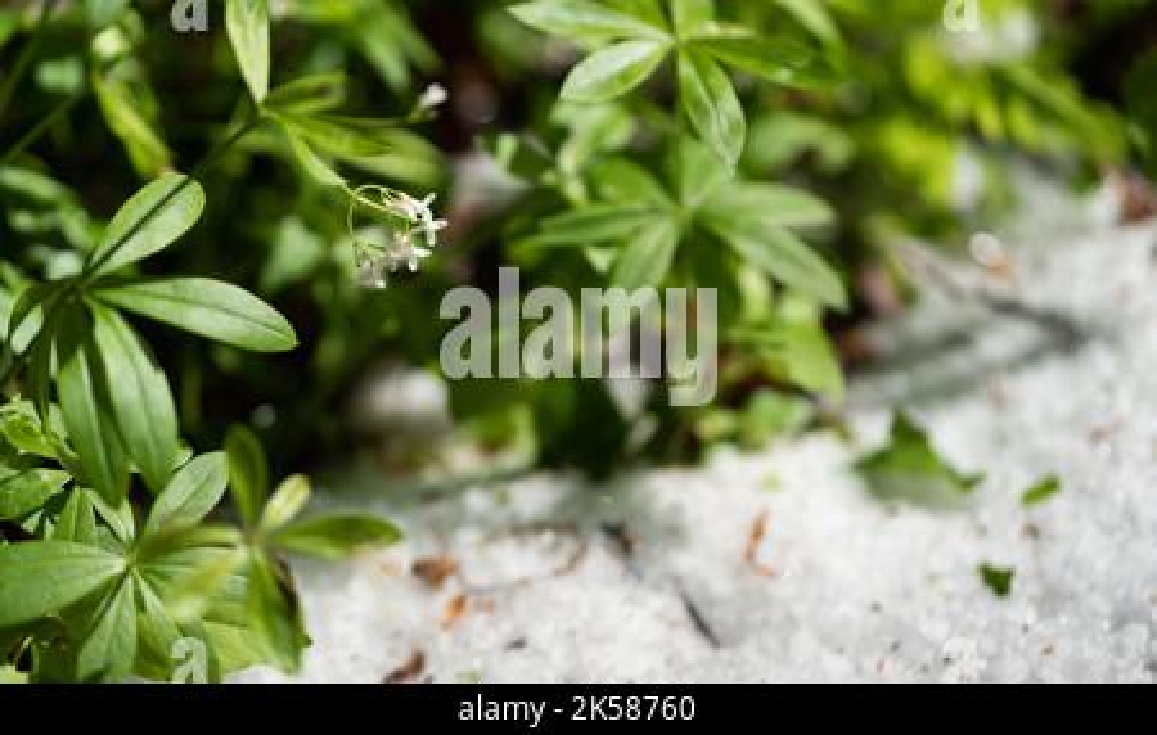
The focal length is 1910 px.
Q1. how long the green leaf at pixel (206, 312) in real life
Give it in cm. A rough figure will do.
A1. Roughly 3 cm.

Q2. What's the range from the camera to the green leaf at pixel (206, 312), in cm? A rough figure will do.
A2. About 28 cm from the camera.

